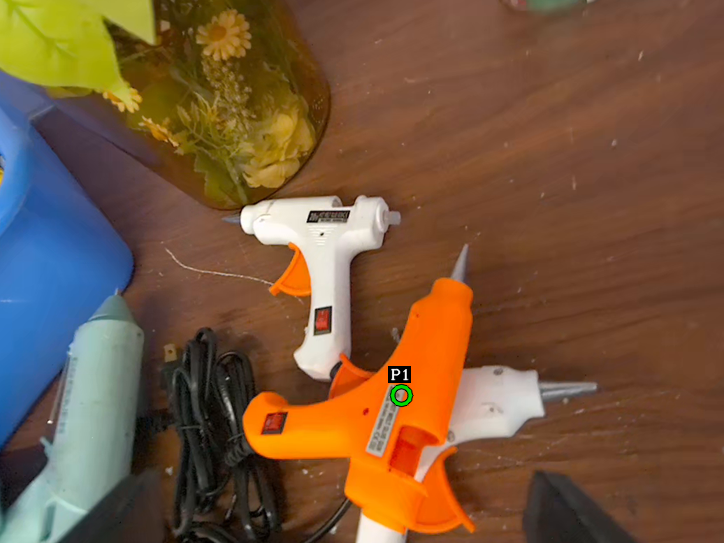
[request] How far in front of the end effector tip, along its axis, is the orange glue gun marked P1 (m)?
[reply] 0.092
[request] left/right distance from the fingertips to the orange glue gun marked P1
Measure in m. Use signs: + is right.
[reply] +0.027
